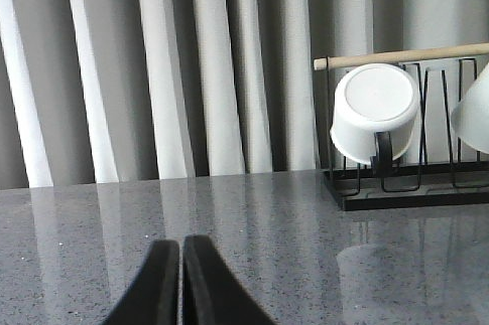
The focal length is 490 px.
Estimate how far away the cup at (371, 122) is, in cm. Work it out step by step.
Real size ≈ 11.9 cm
Opposite edges: (362, 163), (386, 64)
Apparent size = sqrt((386 - 362)^2 + (163 - 64)^2) = 102 px
Depth = focal length * real size / apparent size = 490 * 11.9 / 102 = 57.2 cm
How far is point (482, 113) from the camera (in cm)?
56.3
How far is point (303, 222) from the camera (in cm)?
57.5
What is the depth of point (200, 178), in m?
0.794
